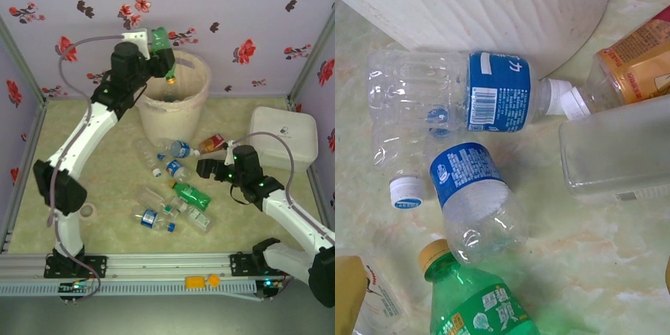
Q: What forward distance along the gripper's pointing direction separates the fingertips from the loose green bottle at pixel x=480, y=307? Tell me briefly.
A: 2.4 inches forward.
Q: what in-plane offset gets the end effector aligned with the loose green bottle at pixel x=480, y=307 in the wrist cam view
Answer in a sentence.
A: Shift it 0.8 inches left and 3.8 inches down.
